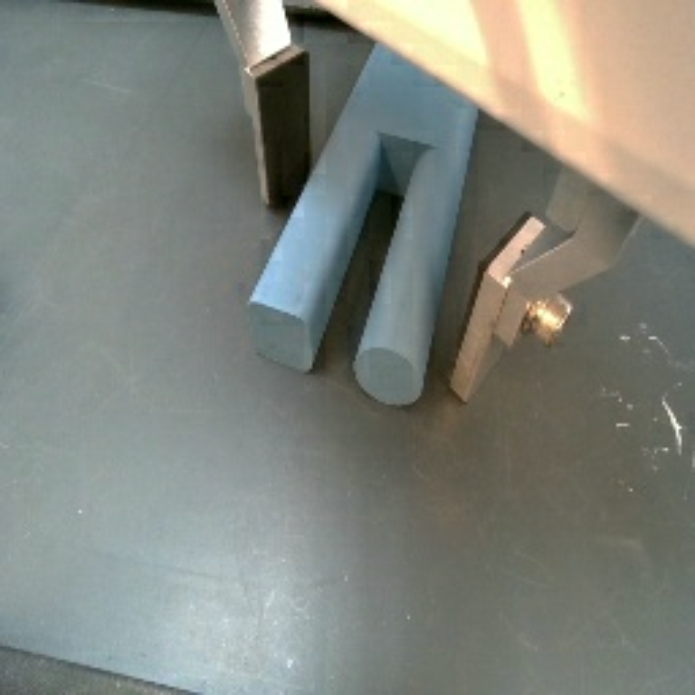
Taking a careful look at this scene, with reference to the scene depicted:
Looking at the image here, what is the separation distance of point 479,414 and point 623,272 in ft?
0.255

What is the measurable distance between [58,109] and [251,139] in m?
0.097

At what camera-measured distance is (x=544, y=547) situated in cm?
10.9

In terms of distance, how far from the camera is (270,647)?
9.7 cm

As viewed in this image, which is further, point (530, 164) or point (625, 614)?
point (530, 164)

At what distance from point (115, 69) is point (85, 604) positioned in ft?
0.672

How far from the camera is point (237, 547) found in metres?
0.108

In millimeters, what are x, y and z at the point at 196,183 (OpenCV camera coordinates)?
(-60, -52, 177)

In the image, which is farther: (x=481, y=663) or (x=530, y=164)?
(x=530, y=164)

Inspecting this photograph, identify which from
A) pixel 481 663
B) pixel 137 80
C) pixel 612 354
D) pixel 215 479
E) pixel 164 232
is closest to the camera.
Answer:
pixel 481 663

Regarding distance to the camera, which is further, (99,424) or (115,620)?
(99,424)

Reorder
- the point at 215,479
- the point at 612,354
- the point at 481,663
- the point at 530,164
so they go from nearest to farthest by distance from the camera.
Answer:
the point at 481,663
the point at 215,479
the point at 612,354
the point at 530,164

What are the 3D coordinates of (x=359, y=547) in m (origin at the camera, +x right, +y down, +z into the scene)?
(0.005, 0.038, 0.108)

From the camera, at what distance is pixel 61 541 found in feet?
0.353

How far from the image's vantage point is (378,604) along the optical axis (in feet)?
0.335

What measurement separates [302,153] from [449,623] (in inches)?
5.09

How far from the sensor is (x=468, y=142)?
0.167 m

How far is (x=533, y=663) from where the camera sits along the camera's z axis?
0.096 meters

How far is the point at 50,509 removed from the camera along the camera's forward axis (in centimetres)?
11.2

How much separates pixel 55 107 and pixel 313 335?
0.571 feet

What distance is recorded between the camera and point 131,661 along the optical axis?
0.096 meters

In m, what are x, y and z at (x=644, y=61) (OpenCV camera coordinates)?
(0.037, -0.026, 0.051)

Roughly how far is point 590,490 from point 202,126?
0.189m
